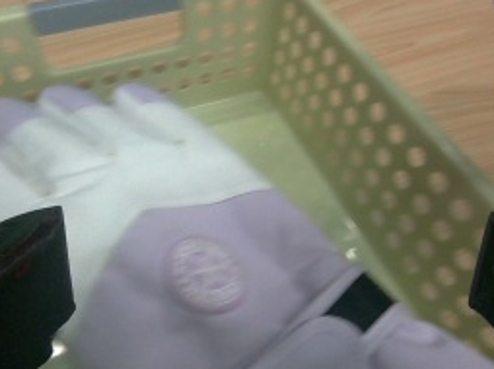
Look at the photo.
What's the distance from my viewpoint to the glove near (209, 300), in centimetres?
Close to 14.5 cm.
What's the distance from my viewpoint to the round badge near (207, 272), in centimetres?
Close to 15.0 cm.
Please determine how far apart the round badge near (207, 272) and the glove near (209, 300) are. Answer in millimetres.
Around 10 mm.
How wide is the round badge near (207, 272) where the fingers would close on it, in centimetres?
2.5 cm or so.
